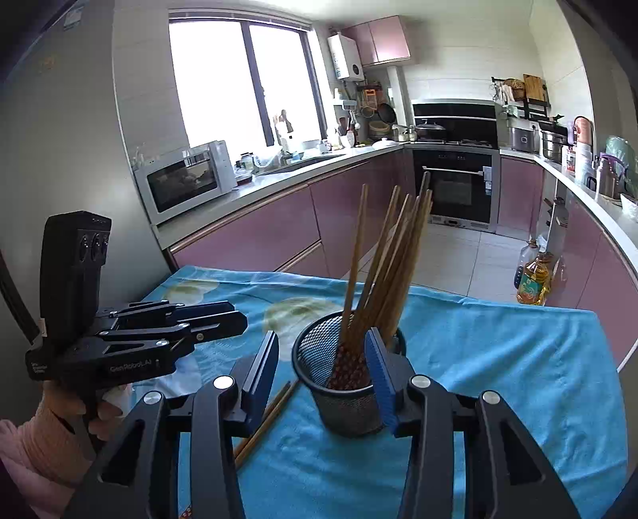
The estimated depth of point (463, 136) from the camera is 5.9 ft.
Point (214, 109) and the cup @ (319, 359) are 5.6 ft apart.
Point (317, 187) and point (222, 342) sit about 3.4 ft from each other.
distance from point (223, 385) to point (518, 289) is roughly 5.8 ft
